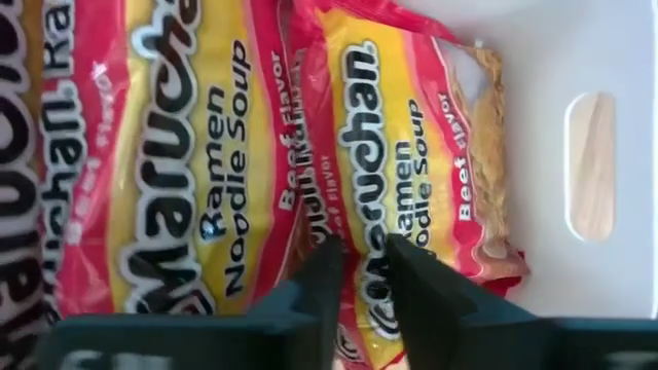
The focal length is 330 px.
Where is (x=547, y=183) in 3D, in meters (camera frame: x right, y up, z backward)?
(0.127, 0.003, -0.194)

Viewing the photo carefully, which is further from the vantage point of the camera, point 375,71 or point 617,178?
point 617,178

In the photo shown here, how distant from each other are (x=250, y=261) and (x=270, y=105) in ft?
0.155

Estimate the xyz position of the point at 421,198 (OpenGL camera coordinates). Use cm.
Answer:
(3.1, -0.4, -11.6)

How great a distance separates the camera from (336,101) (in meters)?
0.103

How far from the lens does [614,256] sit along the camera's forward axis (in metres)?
0.205

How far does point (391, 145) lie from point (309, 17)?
0.048 m

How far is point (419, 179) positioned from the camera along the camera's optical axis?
115mm

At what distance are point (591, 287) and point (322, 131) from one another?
207 mm

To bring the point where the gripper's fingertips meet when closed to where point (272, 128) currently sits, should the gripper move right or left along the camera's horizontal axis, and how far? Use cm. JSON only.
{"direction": "left", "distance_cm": 2.8}

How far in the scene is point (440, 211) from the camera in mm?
121

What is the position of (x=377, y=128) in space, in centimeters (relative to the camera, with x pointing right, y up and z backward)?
(1.5, 1.9, -10.7)

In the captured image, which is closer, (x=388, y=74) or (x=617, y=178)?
(x=388, y=74)

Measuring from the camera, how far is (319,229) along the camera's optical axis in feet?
0.352

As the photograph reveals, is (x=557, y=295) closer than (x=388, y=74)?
No

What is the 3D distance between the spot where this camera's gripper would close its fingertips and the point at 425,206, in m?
0.027

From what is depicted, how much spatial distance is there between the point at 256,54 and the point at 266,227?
5.1cm

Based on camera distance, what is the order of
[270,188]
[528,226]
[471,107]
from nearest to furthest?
[270,188] → [471,107] → [528,226]

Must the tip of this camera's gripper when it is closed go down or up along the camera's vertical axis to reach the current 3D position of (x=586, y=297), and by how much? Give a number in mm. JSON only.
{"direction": "down", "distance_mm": 48}

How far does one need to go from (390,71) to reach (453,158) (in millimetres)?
41

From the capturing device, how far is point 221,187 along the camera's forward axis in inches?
3.52

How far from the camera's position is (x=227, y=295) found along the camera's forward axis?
0.093m

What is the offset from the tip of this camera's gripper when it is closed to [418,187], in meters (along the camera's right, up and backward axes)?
(0.020, 0.019, -0.005)

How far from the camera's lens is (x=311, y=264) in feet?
0.265

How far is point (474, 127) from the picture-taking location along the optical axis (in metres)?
0.139

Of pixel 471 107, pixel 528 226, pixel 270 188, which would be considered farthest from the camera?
pixel 528 226
